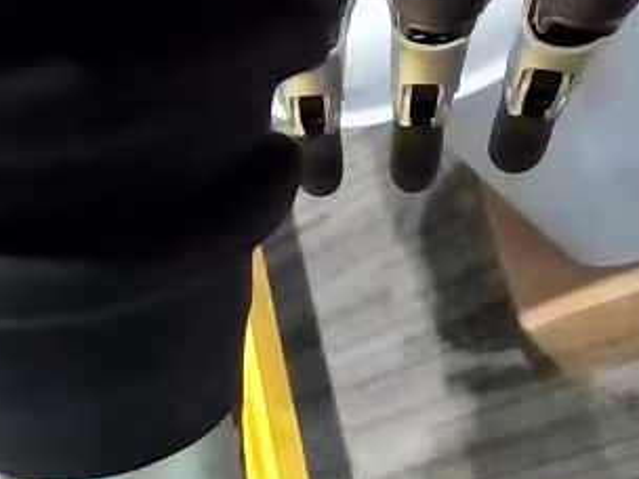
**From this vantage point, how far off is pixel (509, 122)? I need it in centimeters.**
13.7

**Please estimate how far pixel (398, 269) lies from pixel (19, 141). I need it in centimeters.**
66.8

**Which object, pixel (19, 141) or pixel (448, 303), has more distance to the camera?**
pixel (448, 303)

